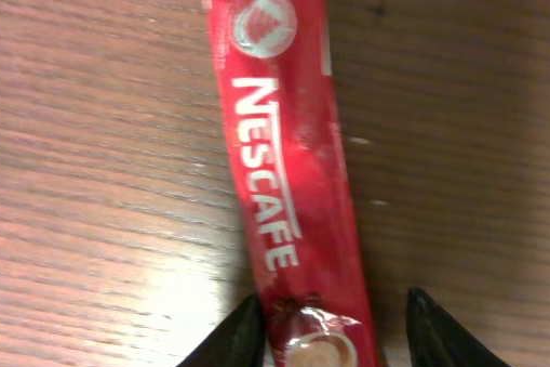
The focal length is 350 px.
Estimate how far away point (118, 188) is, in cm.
9.5
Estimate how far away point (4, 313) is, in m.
0.10
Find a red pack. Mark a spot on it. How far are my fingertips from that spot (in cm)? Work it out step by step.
Where the fingertips would meet: at (325, 322), depth: about 9.5 cm
Red pack: at (270, 49), depth: about 7.6 cm
Ahead = object depth - fingertip depth = 7.6 - 9.5 = -1.9 cm
Right of the fingertips: about -1.2 cm
Down from the fingertips: about -6.6 cm
Total distance = sqrt(ahead^2 + right^2 + down^2) = sqrt((-1.9)^2 + (-1.2)^2 + (-6.6)^2) = 7.0 cm
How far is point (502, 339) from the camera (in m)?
0.10
